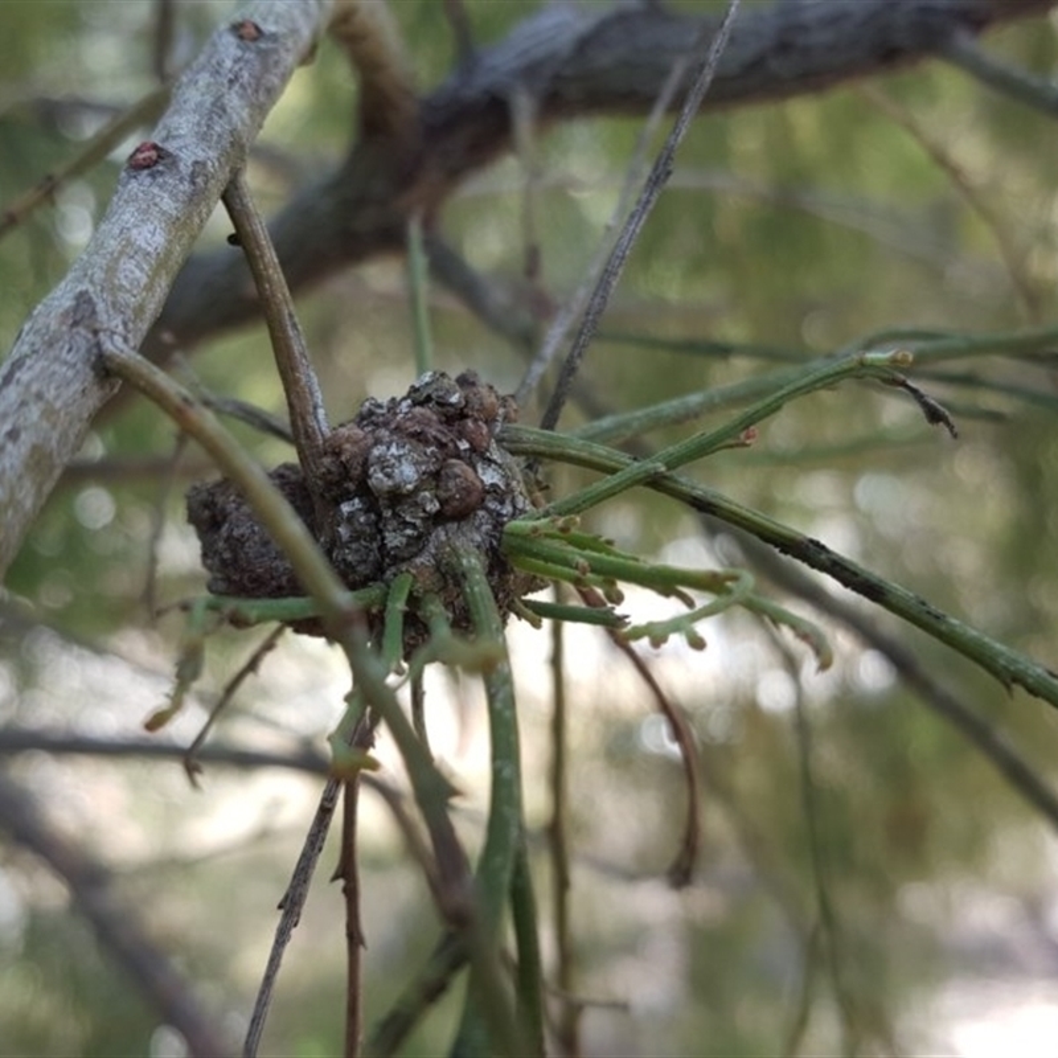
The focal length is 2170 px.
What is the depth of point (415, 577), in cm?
25.2
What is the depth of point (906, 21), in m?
0.426
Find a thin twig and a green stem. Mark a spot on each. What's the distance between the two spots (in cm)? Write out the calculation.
Thin twig: at (282, 325), depth ≈ 25.9 cm
Green stem: at (419, 295), depth ≈ 34.9 cm
Offset across the image ≈ 1.8 cm
Depth offset = 34.9 − 25.9 = 9.0 cm
Total distance = √(offset across the image² + depth offset²) = √(1.8² + 9.0²) = 9.2 cm
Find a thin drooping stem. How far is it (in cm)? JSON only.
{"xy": [729, 429], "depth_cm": 25.1}
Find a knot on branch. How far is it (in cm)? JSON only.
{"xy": [386, 501], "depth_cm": 25.7}
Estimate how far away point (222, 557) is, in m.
0.272
